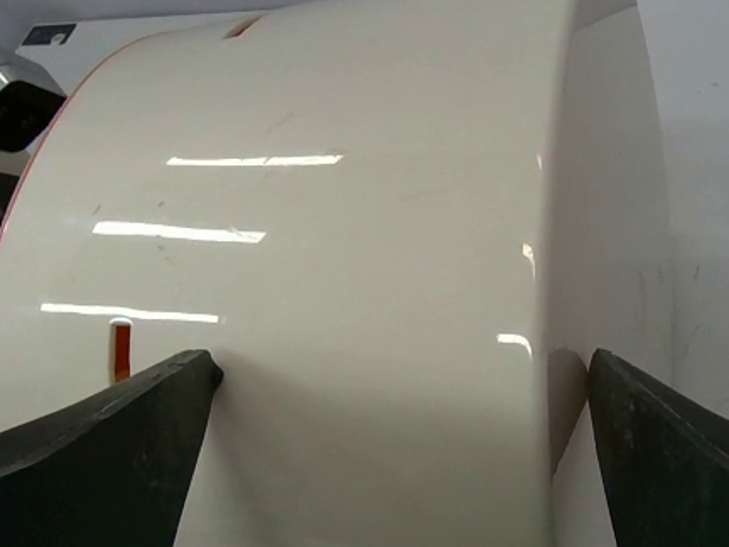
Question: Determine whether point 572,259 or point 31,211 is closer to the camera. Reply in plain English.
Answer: The closer one is point 572,259.

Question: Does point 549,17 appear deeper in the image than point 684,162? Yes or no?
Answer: no

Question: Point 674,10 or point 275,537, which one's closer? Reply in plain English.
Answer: Going with point 275,537.

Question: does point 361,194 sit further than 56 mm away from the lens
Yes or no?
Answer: yes

